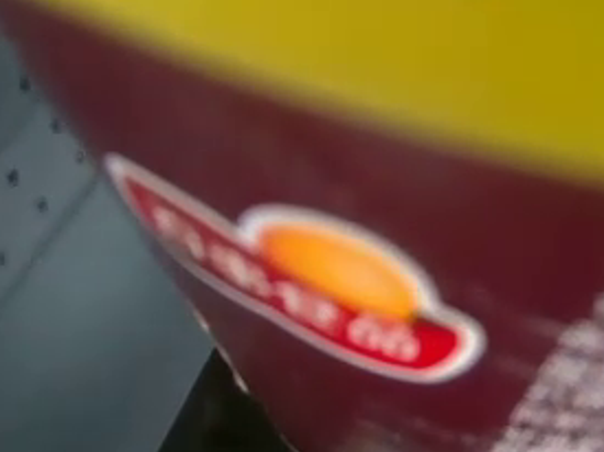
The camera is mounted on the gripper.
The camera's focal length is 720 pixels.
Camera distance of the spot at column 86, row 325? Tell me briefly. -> Roughly 11.3 in.
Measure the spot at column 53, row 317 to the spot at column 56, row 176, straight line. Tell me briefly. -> About 2.1 in, straight-line.
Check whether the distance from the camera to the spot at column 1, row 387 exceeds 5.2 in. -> yep
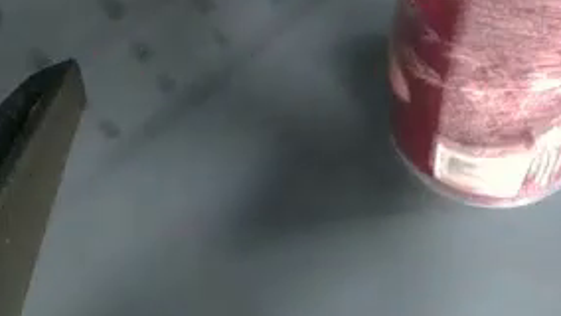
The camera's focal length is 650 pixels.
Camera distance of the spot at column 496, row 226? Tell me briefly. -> Roughly 8.2 in.
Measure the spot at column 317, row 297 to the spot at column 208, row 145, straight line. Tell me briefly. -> About 2.6 in, straight-line.
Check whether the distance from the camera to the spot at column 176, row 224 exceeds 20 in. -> nope
